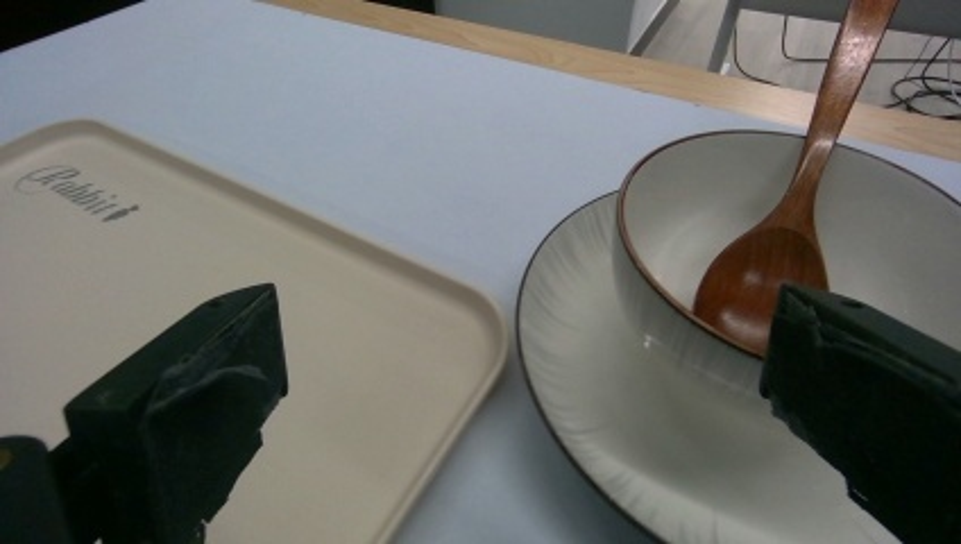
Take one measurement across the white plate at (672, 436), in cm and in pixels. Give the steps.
Physical span: about 5.1 cm
Opposite edges: (598, 488), (726, 383)
Span in the image = sqrt((726 - 598)^2 + (488 - 383)^2) = 166 px
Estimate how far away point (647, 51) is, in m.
1.742
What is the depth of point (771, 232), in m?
0.183
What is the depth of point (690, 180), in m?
0.206
